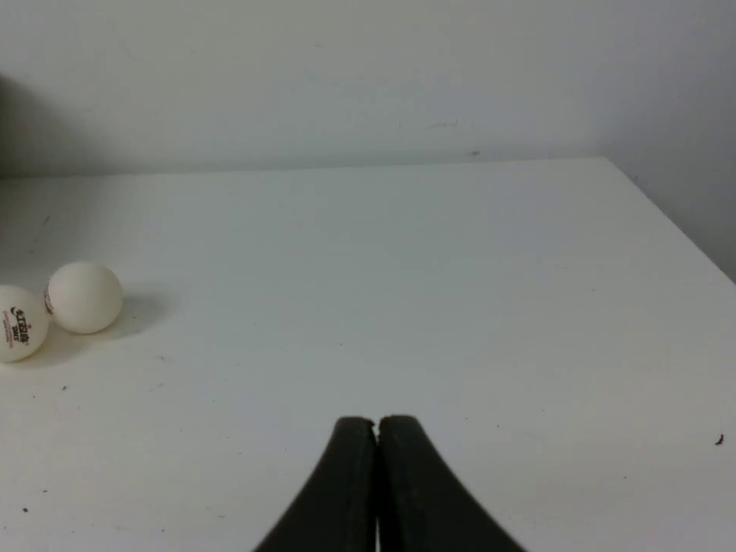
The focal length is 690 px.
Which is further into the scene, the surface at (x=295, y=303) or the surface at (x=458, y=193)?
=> the surface at (x=458, y=193)
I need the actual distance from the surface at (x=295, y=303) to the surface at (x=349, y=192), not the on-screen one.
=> 6.2 inches
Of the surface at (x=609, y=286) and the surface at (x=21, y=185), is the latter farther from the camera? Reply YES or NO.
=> YES
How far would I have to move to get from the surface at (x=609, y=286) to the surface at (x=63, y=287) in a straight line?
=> 13.0 inches
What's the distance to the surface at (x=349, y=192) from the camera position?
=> 21.8 inches
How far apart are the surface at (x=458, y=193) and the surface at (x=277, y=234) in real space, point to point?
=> 6.1 inches
